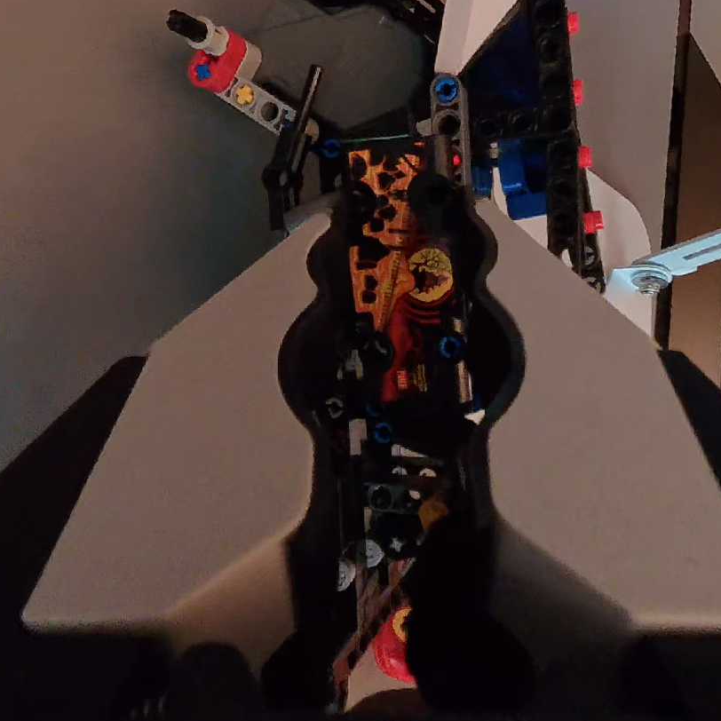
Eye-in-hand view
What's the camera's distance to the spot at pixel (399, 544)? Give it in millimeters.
Maybe 159 mm.
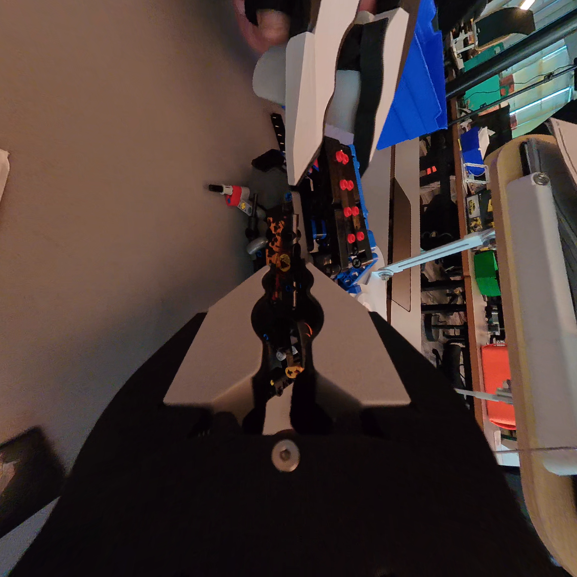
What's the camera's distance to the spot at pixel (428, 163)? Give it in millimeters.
Maybe 2318 mm.
